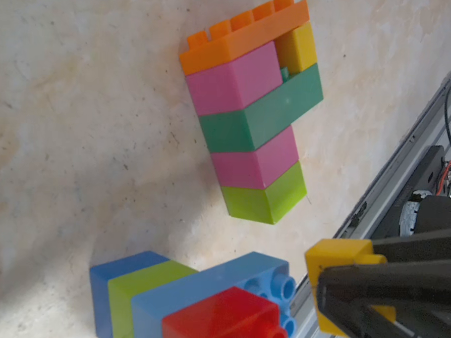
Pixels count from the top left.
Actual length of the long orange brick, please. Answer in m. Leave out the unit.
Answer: 0.066
